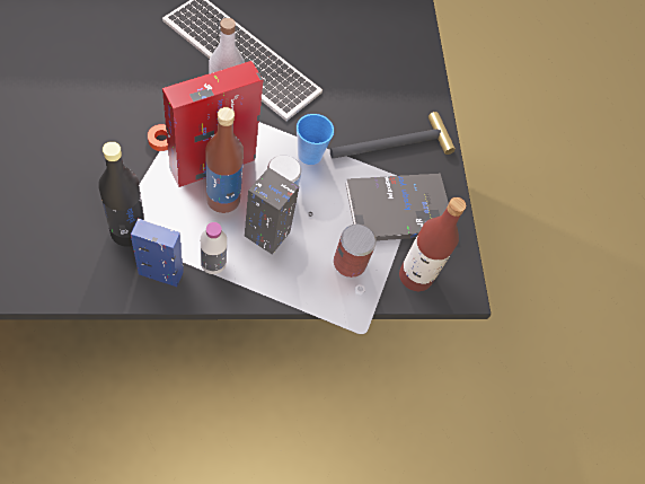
camera distance: the bottle @ (213, 248) less than pixel (469, 161)?
yes

Which one is closer to the lens, pixel (495, 443) or the box @ (271, 210), in this image?
the box @ (271, 210)

Now determine: the can @ (354, 251) or pixel (314, 141), which is farther from the camera?
pixel (314, 141)

I need the depth offset of pixel (459, 323) relative to pixel (238, 144), please.
approximately 0.98 m

distance camera pixel (424, 232)
approximately 1.39 m

Find out if pixel (350, 342) is farther than 3.1 m from the camera
no

I'm wondering how far pixel (424, 232) is from the can @ (354, 251).
approximately 0.15 m

